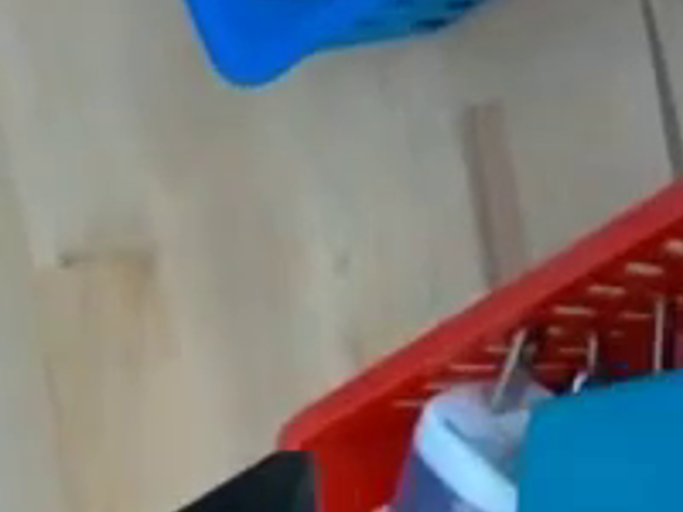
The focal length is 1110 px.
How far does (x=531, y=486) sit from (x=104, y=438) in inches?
6.81

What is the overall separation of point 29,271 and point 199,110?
7.2 cm

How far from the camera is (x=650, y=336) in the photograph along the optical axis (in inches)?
7.51

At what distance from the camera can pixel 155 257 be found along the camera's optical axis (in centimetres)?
28.4

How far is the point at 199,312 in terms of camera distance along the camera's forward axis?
27.7 centimetres

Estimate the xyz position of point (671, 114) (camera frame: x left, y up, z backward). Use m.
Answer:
(-0.063, 0.027, -0.207)

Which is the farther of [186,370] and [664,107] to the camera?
[186,370]

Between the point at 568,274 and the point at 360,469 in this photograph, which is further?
the point at 360,469

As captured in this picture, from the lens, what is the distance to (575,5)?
0.714ft

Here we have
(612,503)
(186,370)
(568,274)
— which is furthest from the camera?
(186,370)

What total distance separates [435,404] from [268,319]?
0.097 metres

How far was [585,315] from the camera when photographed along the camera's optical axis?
0.178m

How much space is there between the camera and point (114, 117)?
289 mm

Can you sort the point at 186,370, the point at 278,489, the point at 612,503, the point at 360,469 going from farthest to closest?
the point at 186,370, the point at 360,469, the point at 612,503, the point at 278,489

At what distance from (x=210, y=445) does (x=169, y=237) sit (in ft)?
0.170

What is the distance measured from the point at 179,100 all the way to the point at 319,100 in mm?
40

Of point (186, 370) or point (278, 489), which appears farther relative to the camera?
point (186, 370)

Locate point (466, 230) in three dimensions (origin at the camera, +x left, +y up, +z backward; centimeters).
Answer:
(-2.7, 0.5, -23.4)

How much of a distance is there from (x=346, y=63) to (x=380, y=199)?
0.031 m

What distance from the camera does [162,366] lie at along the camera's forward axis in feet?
0.934

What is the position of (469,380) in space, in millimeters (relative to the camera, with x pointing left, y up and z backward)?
(-21, -20, -181)

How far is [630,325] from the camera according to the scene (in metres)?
0.189

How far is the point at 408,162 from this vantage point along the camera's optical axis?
241 mm
